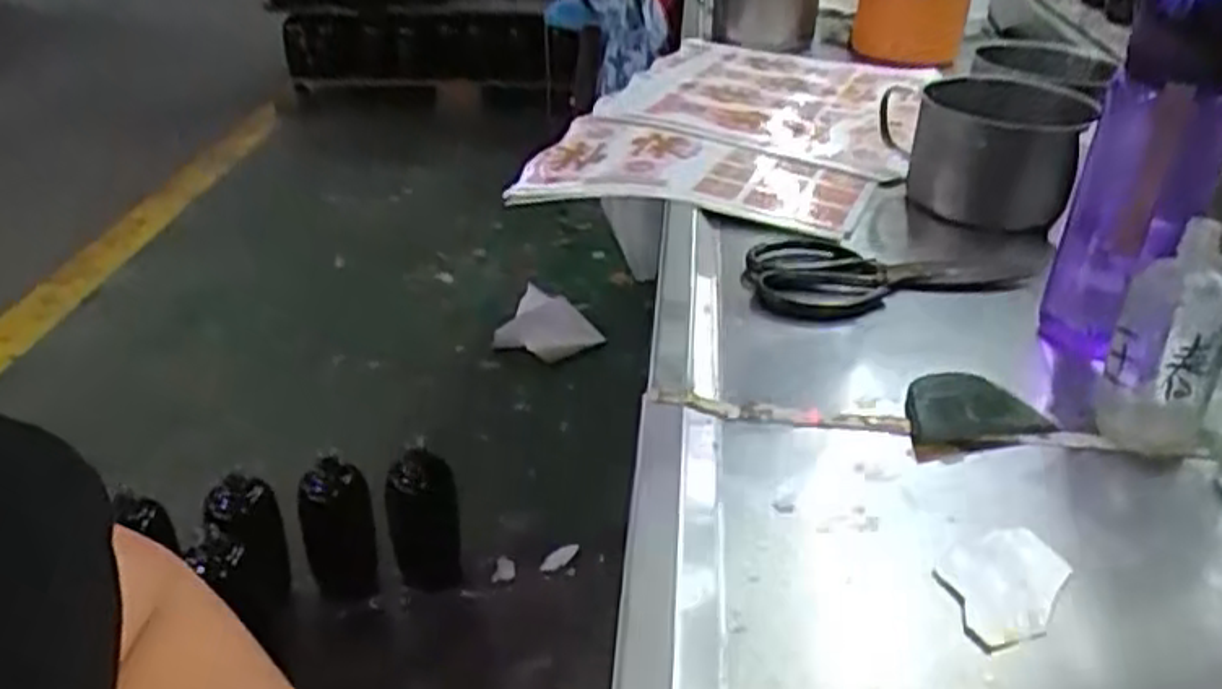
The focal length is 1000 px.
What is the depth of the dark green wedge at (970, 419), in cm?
56.0
